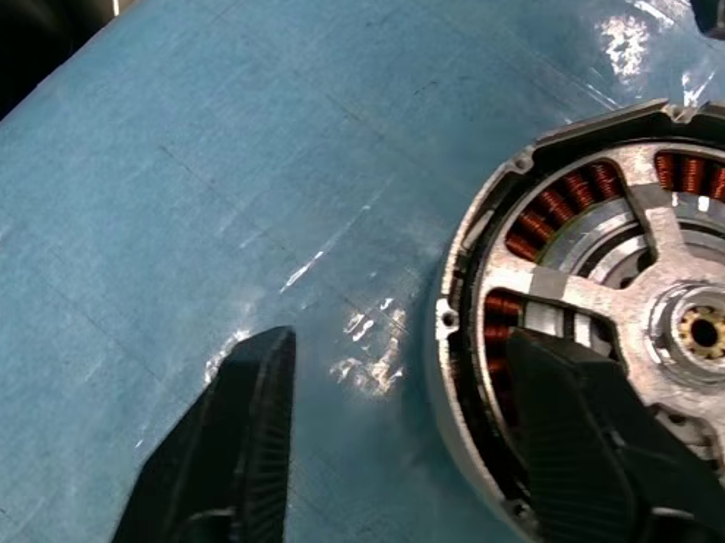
Can you tell if the spot at pixel (618, 236) is closer to the camera than the spot at pixel (315, 97)? Answer in JSON. Answer: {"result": true}
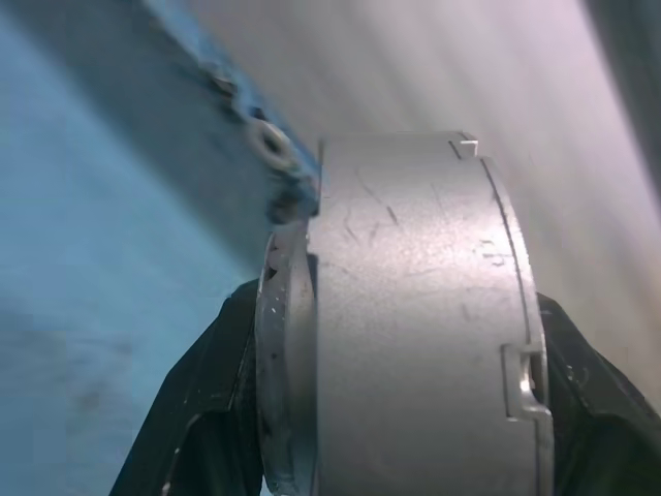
Can you tell if the spot at pixel (443, 136) is closer to the camera than the spot at pixel (166, 184)? Answer in JSON. Answer: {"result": true}
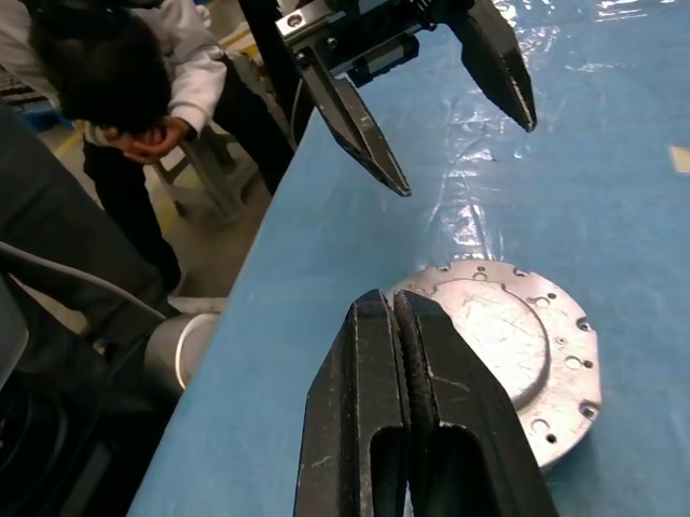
Can you tell if the spot at pixel (385, 330) is closer to the camera than the spot at pixel (619, 403)? Answer in JSON. Answer: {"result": true}
